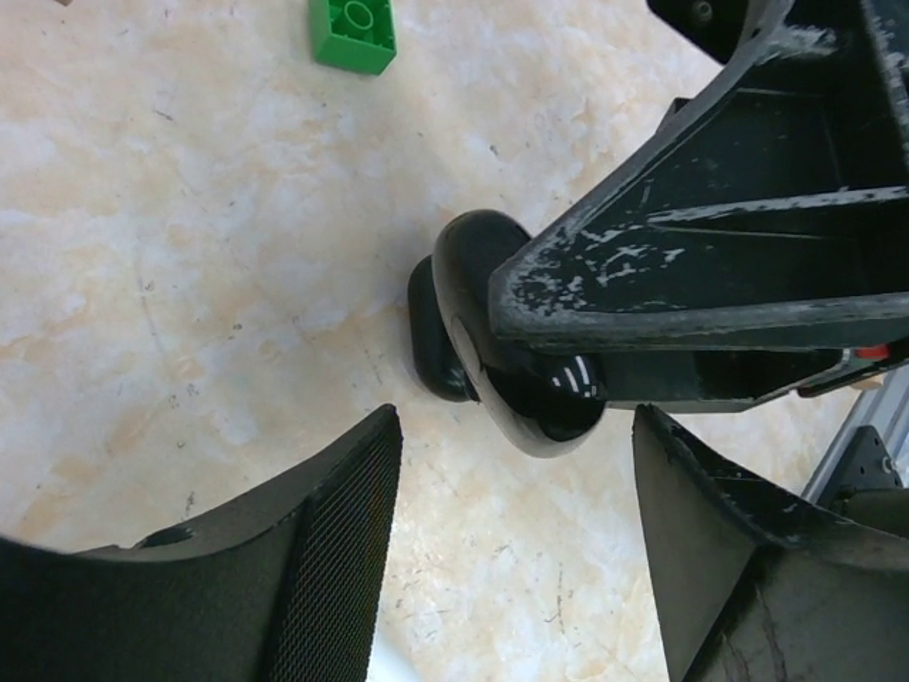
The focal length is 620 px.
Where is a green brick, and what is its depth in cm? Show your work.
Location: (342, 49)
Endpoints: (312, 37), (394, 37)
Span in pixels = 394 - 312 = 82 px
Actual span ≈ 3.6 cm
Distance = focal length * actual span / span in pixels = 620 * 3.6 / 82 = 27.2 cm
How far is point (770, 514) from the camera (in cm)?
8.3
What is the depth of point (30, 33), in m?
0.210
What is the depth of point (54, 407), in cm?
19.3
